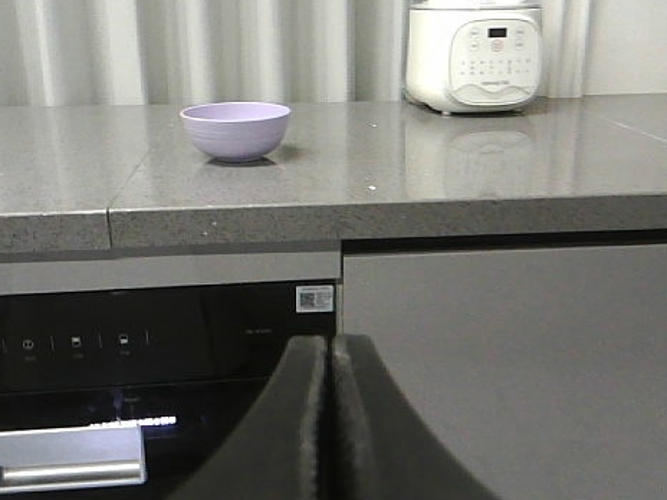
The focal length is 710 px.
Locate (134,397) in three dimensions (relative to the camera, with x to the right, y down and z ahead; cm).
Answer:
(-20.9, 15.4, 76.2)

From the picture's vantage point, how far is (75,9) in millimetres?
1224

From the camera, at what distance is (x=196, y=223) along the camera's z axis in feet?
2.257

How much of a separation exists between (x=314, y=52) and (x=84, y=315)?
744mm

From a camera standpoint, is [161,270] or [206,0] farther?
[206,0]

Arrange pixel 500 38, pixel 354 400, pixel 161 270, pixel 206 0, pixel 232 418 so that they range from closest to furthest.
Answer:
pixel 354 400 < pixel 161 270 < pixel 232 418 < pixel 500 38 < pixel 206 0

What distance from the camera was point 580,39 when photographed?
1.266 metres

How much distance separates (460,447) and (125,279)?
0.418 meters

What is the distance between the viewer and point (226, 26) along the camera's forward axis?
4.110ft

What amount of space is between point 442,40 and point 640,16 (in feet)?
1.482

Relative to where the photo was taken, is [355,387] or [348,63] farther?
[348,63]

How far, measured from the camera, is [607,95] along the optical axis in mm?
1326

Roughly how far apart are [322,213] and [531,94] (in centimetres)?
55.8

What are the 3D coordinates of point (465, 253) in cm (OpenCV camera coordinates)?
(13.5, 0.4, 73.7)

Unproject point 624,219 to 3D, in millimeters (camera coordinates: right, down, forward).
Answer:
(295, -32, 728)

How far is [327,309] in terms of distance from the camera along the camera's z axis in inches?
29.57

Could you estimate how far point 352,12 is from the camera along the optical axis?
4.126 feet

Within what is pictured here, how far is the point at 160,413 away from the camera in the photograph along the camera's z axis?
0.774m

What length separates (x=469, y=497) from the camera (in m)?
0.075

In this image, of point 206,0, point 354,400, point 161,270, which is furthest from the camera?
point 206,0

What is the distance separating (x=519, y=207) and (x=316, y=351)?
64.3 cm

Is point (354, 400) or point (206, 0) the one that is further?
point (206, 0)

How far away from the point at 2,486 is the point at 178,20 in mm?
803
